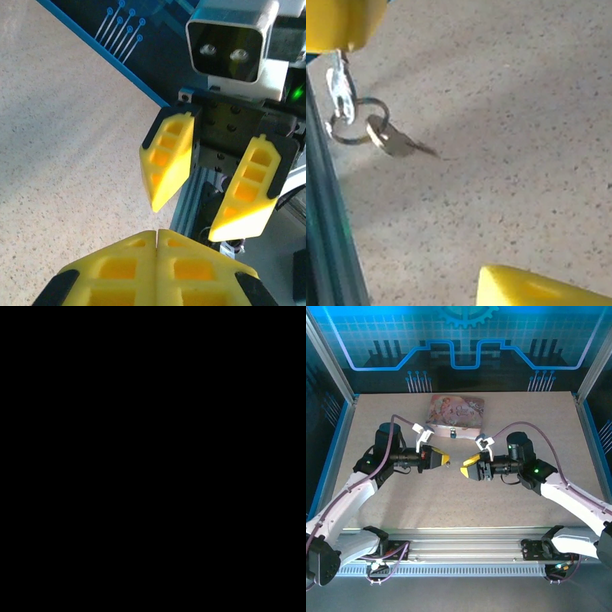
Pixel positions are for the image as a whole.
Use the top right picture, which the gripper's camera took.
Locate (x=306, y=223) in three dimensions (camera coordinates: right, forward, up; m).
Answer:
(-0.142, 0.486, -0.066)

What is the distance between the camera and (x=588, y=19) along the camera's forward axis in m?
0.464

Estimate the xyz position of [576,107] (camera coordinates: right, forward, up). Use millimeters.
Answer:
(88, 421, 36)

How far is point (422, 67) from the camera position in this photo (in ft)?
1.763

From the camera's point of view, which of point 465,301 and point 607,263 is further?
point 465,301

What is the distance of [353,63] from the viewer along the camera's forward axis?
60.6 centimetres

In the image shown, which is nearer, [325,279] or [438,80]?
[325,279]

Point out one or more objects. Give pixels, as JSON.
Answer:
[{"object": "key ring", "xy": [348, 120]}]

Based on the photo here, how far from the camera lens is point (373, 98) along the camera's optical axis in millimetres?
530

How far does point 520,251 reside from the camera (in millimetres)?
377

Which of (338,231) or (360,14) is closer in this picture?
(360,14)

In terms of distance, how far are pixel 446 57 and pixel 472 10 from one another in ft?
0.211

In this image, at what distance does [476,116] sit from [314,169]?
0.583 feet

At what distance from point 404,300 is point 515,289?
12.99 inches

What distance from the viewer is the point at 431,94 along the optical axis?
508 millimetres

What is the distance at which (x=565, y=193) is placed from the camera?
386 millimetres

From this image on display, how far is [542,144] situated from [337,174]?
0.670ft

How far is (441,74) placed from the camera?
518 mm
